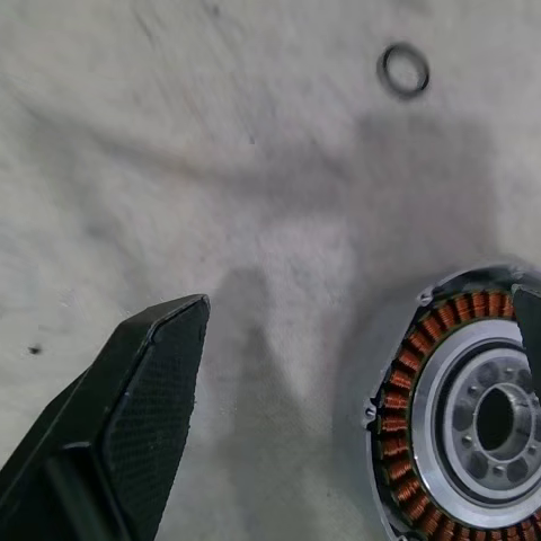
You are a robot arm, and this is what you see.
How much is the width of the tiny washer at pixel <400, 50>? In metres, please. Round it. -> approximately 0.02 metres
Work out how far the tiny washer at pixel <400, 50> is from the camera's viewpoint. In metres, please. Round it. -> approximately 0.17 metres
